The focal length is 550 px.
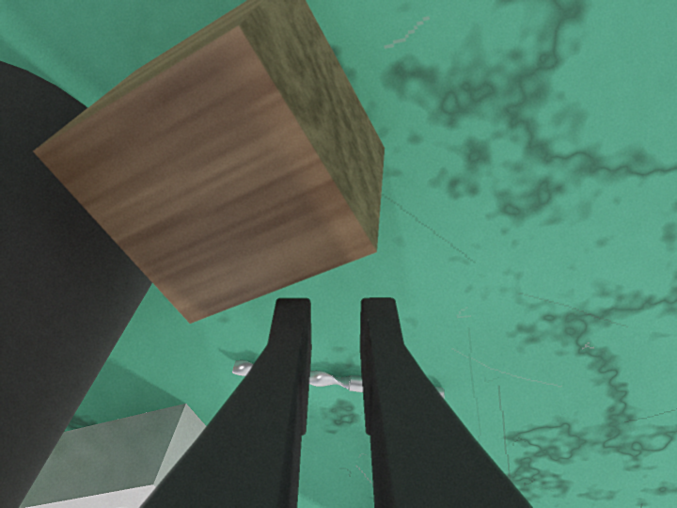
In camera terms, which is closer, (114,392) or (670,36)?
(670,36)

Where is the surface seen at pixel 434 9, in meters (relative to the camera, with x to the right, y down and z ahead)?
(0.019, -0.047, 0.105)

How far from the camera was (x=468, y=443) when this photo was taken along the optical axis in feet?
0.217

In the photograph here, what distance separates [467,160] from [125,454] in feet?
0.464

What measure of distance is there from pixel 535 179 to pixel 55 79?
0.110m

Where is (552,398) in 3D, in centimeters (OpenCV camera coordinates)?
(6.5, 4.4, 16.5)

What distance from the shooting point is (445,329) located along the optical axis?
15.3 centimetres

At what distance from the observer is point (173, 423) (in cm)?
17.9

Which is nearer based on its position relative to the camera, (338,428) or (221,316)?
(221,316)

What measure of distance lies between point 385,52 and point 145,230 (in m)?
0.059

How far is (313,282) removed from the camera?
0.486 feet

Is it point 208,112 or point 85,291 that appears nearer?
point 208,112

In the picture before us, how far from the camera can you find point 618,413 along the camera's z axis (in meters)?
0.166

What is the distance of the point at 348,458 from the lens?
0.194m

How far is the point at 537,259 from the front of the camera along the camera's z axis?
13.6 cm

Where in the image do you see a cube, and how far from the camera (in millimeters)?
[230, 161], 83 millimeters

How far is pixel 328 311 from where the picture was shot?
15.4 cm

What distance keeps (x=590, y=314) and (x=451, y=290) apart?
0.038 metres
